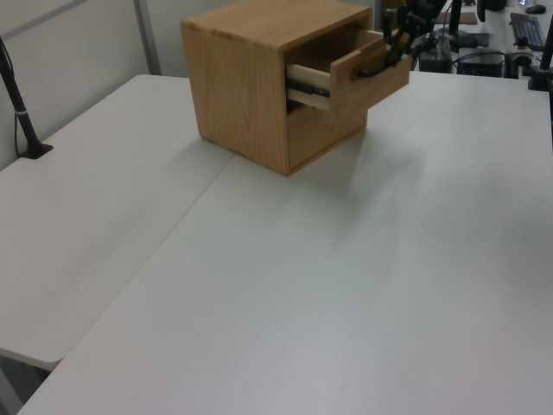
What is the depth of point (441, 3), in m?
1.033
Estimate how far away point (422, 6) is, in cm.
103.6
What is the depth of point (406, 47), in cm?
111.6
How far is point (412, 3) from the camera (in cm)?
104.4
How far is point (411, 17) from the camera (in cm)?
107.9
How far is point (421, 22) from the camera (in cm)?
107.8
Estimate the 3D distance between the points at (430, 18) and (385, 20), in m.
0.094
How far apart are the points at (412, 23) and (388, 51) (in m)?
0.078
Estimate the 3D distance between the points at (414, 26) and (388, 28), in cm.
5.3
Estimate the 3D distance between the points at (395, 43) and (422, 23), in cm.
6.7
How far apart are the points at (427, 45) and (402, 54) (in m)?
0.057
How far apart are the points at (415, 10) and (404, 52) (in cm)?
9.7
